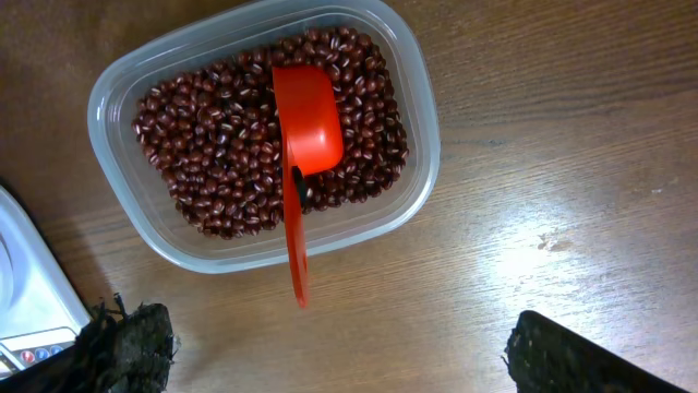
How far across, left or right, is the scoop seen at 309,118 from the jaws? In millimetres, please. Left: 18 millimetres.
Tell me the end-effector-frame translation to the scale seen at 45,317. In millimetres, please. Left: 235 millimetres / down: 128 millimetres / forward: 136 millimetres.
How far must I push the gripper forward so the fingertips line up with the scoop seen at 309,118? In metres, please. 0.095 metres.
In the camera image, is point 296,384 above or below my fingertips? Below.
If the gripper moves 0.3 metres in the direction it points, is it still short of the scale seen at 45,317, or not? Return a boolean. False
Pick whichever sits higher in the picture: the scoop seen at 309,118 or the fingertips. The scoop seen at 309,118.
